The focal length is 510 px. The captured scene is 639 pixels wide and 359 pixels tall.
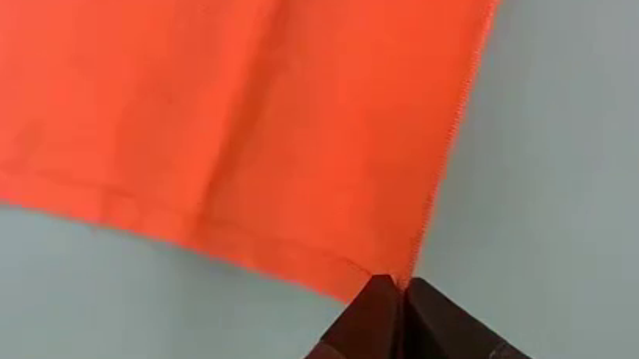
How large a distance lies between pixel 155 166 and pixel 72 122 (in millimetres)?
30

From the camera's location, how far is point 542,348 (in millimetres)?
198

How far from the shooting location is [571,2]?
0.210 meters

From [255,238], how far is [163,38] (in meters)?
0.076

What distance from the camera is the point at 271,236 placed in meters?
0.184

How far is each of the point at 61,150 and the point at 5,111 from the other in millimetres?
21

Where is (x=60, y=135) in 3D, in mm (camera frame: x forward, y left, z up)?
(176, 87, 15)

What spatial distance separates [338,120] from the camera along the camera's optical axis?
186mm

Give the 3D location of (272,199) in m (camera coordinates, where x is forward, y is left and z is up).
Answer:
(0.184, 0.017, -0.007)

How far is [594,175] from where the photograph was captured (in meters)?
0.206

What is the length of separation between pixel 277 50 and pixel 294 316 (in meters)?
0.096

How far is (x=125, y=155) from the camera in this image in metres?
0.178

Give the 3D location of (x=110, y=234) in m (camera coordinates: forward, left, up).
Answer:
(0.179, 0.072, -0.020)

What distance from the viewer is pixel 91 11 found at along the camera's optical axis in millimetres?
178

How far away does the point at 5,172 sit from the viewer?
0.572 ft

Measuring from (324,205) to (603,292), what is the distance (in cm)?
12.6

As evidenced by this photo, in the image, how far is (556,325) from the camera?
20.0 cm

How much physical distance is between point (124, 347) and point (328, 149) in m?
0.101
